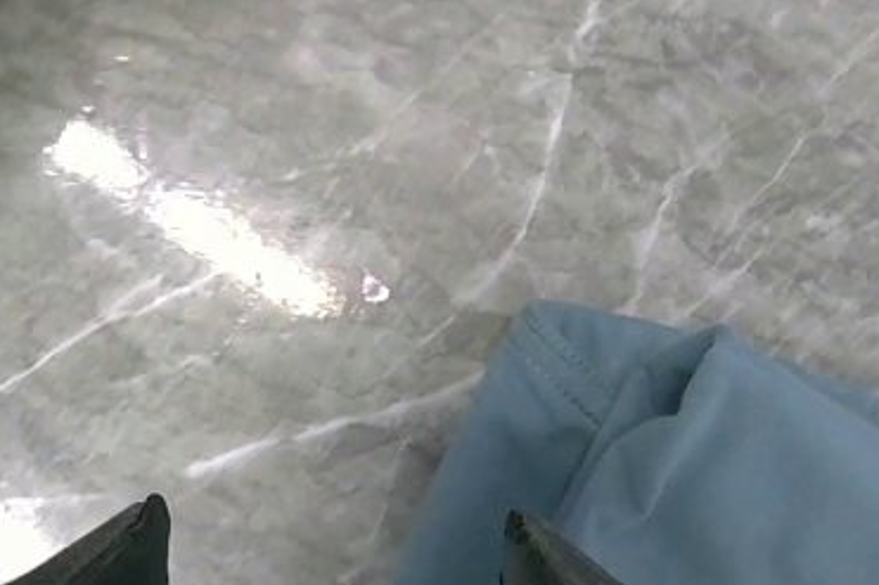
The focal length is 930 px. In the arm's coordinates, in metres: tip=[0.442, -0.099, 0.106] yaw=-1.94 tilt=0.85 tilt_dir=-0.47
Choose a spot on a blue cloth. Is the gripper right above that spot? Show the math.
Blue cloth: at (740, 484)
Where the gripper would land: (312, 475)
Error right in the image ≈ 0.092 m
Error up in the image ≈ 0.002 m
Image right, in the arm's axes = (cos(yaw), sin(yaw)) = (cos(-1.94), sin(-1.94)) = (-0.361, -0.933)
Image up, in the arm's axes = (-sin(yaw), cos(yaw)) = (0.933, -0.361)
Move = error right × image right + error up × image up = 0.092 × (-0.361, -0.933) + 0.002 × (0.933, -0.361) = (-0.031, -0.087) m
New position = tip + move = (0.442, -0.099) + (-0.031, -0.087) = (0.411, -0.186) m
Distance to move = √((-0.031)² + (-0.087)²) = 0.092 m
Lined up (within 0.02 m)? 0.092 ≥ 0.02, so no
